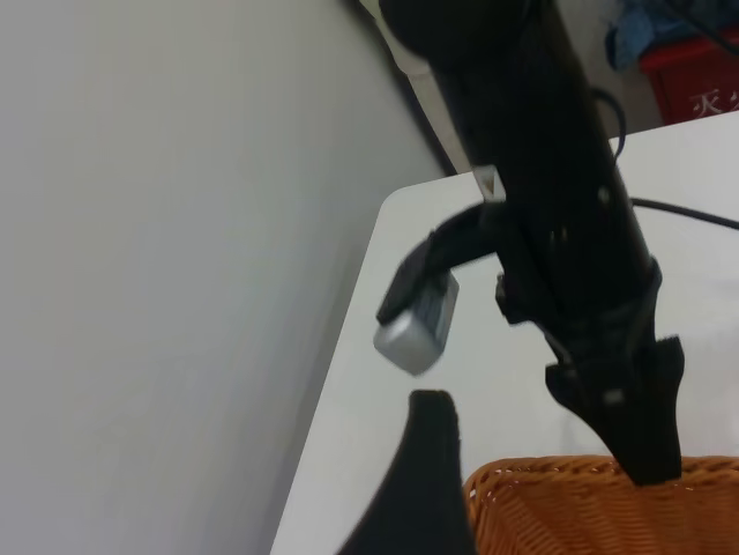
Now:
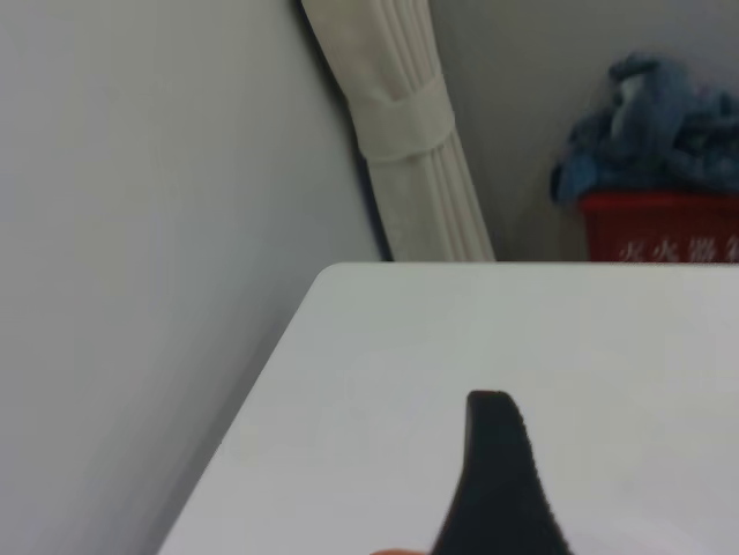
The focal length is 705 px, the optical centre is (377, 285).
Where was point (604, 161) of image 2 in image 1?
[659, 12]
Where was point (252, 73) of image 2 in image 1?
out of view
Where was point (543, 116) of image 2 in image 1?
out of view
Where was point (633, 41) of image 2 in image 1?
out of view
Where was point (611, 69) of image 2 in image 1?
out of view
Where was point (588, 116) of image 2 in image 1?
out of view
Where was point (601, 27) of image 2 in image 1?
out of view
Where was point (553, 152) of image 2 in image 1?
[602, 15]
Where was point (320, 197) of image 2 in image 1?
[365, 121]
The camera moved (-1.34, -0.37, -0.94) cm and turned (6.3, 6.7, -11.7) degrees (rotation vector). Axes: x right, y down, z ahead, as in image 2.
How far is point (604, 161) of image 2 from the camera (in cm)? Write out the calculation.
Same point in image 1: (659, 12)
Lens distortion: small
With the camera's turn undone = (659, 12) rotated by (-6.3, -6.7, 11.7) degrees = (598, 156)
Parallax in x = 598 - 604 = -6 px, too small to triangulate
Estimated depth: about 104.7 cm
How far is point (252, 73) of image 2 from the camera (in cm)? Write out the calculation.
Same point in image 1: out of view, so can't triangulate
Estimated depth: about 77.4 cm
